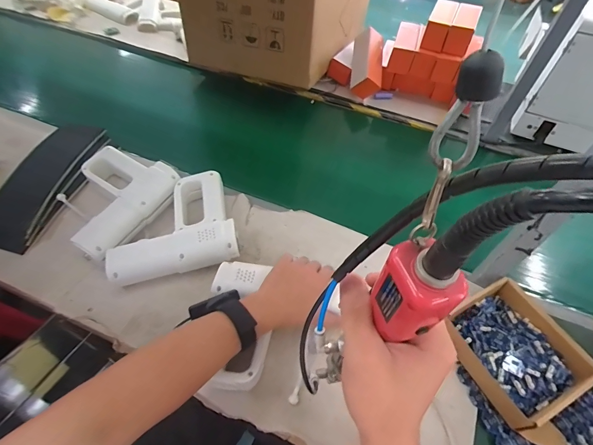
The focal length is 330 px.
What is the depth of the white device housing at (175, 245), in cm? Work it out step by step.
Edge pixels: (105, 255), (234, 222)
Real size: about 23.3 cm
Size in the image = sqrt((234 - 105)^2 + (255 - 222)^2) = 133 px
Depth = focal length * real size / size in the image = 330 * 23.3 / 133 = 57.8 cm
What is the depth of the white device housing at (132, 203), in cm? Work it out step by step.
Edge pixels: (76, 246), (166, 164)
Real size: about 22.8 cm
Size in the image = sqrt((166 - 76)^2 + (246 - 164)^2) = 122 px
Depth = focal length * real size / size in the image = 330 * 22.8 / 122 = 61.7 cm
